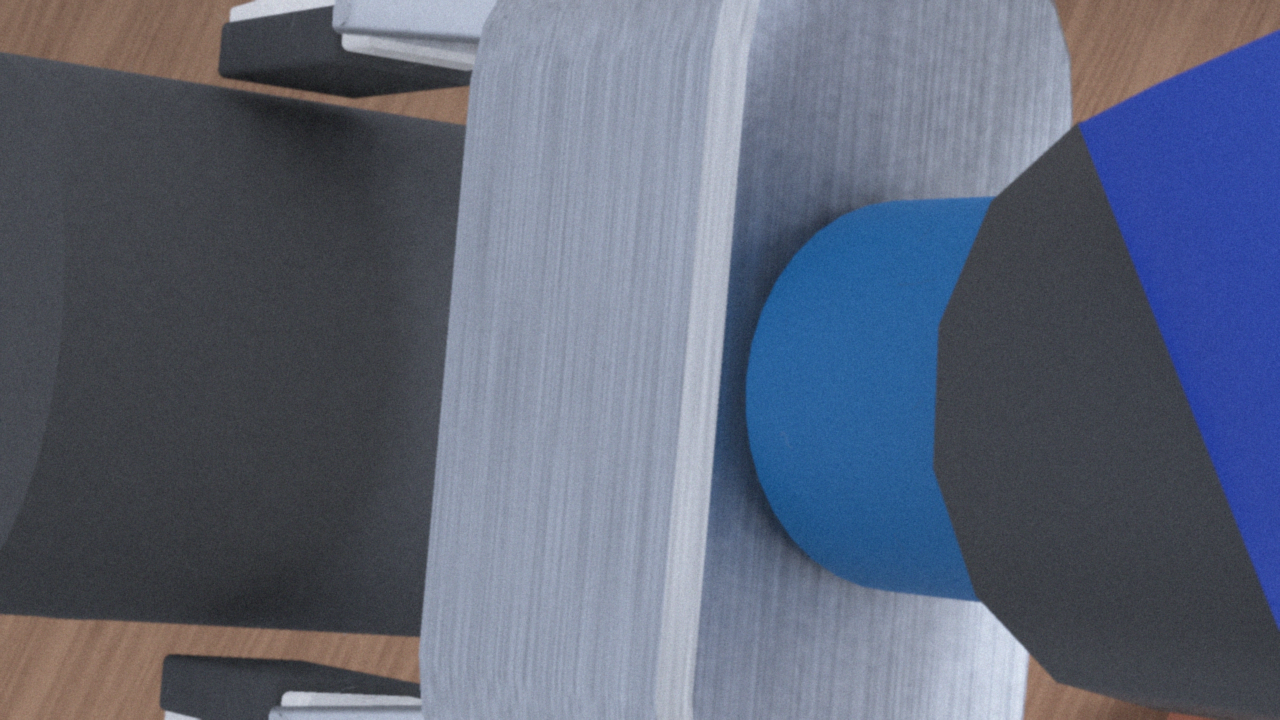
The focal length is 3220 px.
Looking at this photo, is the surface at column 603, row 692 or the surface at column 1251, row 502 farther from where the picture was taken?
Answer:
surface at column 603, row 692
From this vantage point, how far off is the surface at column 510, row 106 (inches)? Digits only.
Answer:
16.2
what depth is the surface at column 657, row 131 at
[inches] Digits only.
Answer:
15.0
Camera distance of the surface at column 715, row 689 (inches)? Digits only.
Answer:
14.6
What's the z-distance of the surface at column 177, row 218 from the camera (inches)? Digits only.
Answer:
19.1
Find the distance between the surface at column 626, row 137 and the camera. [inches] Digits only.
Answer:
15.3
What's the spatial distance between the surface at column 1251, row 502 and the surface at column 715, row 689 (inches)? Digits only.
Answer:
4.1
